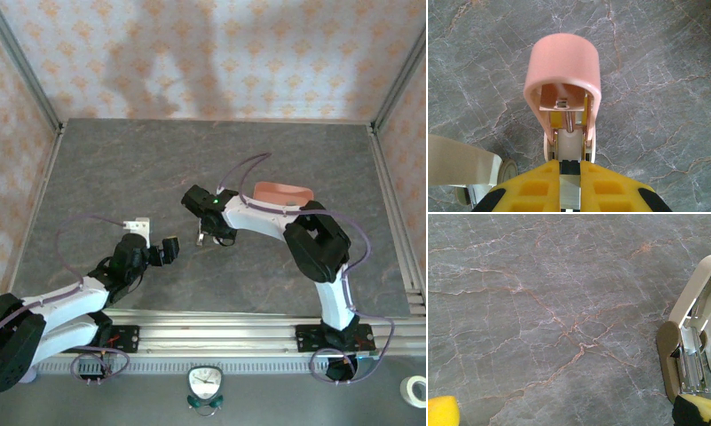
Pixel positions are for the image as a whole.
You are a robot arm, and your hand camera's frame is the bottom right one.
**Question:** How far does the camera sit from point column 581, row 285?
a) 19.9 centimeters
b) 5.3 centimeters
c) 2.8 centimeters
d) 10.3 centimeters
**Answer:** a)

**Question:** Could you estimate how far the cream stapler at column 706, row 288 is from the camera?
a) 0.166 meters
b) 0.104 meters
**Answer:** a)

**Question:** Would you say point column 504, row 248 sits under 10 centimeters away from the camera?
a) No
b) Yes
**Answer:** a)

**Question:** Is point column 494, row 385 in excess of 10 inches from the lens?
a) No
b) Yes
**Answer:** a)

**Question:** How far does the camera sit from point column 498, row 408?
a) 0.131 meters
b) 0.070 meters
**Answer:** a)

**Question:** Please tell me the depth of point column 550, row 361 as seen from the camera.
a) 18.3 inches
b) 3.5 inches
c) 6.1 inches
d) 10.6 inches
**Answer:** c)

